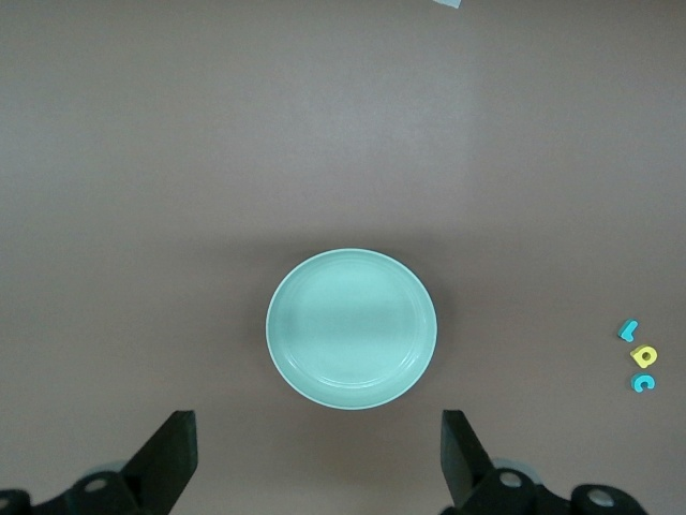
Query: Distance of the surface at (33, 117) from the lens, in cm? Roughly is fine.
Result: 46 centimeters.
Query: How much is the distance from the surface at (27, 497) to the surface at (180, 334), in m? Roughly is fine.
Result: 0.43 meters.
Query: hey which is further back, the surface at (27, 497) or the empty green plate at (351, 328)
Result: The empty green plate at (351, 328).
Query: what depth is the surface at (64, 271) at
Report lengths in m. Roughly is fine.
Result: 0.50 meters.
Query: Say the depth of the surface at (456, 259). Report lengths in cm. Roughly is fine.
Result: 49 centimeters.
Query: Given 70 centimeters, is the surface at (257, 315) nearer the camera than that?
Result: Yes.
